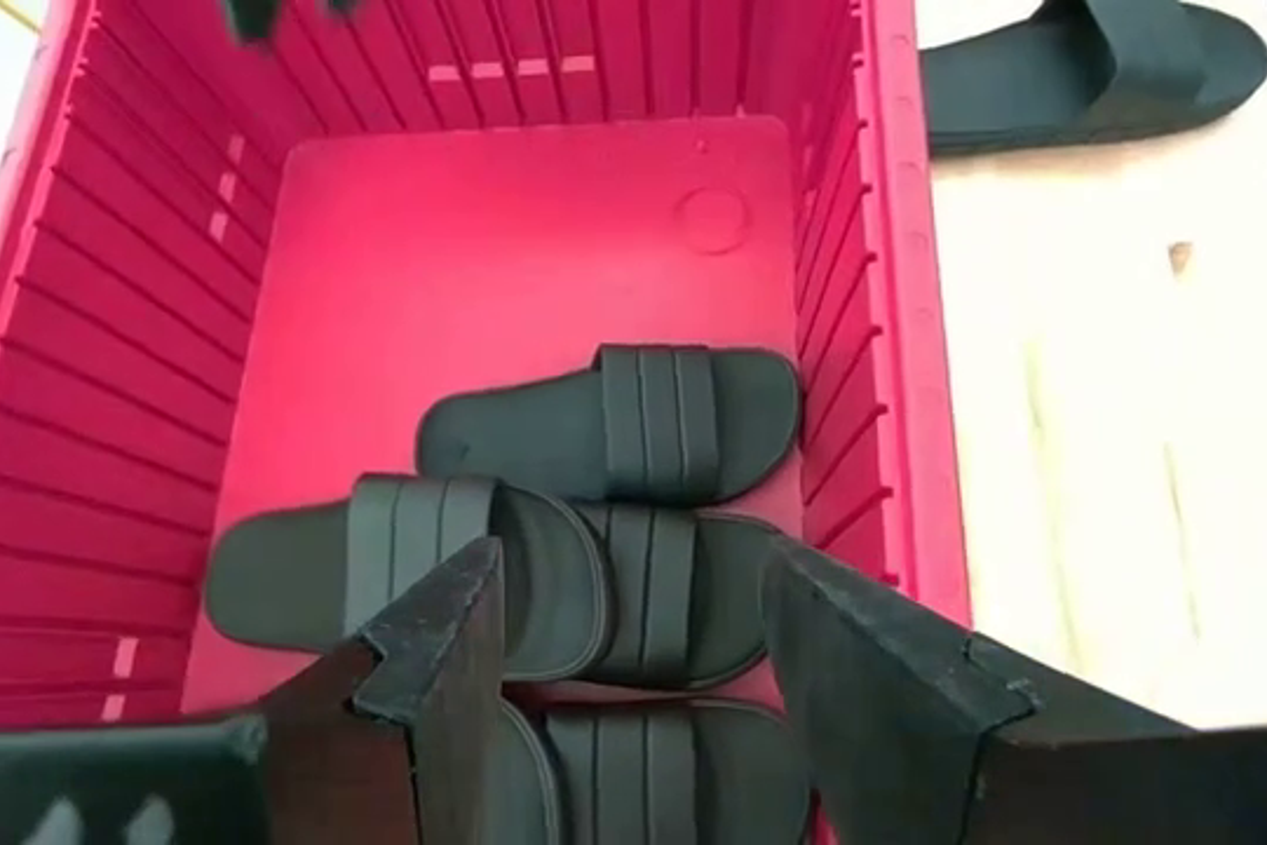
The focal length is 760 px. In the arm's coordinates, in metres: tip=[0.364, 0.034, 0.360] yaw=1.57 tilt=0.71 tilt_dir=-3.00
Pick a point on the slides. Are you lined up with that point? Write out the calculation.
Slides: pixel (629, 674)
Spot straight below the gripper: (663, 666)
Gap right in the image ≈ -0.018 m
Gap up in the image ≈ -0.003 m
Image right, in the arm's axes = (cos(yaw), sin(yaw)) = (cos(1.57), sin(1.57)) = (0.001, 1.000)
Image up, in the arm's axes = (-sin(yaw), cos(yaw)) = (-1.000, 0.001)
Move = gap right × image right + gap up × image up = -0.018 × (0.001, 1.000) + (-0.003) × (-1.000, 0.001) = (0.003, -0.018) m
Target = tip + move = (0.364, 0.034) + (0.003, -0.018) = (0.367, 0.016) m
Distance to move = √(0.003² + (-0.018)²) = 0.018 m
Lined up (within 0.02 m)? 0.018 < 0.02, so yes
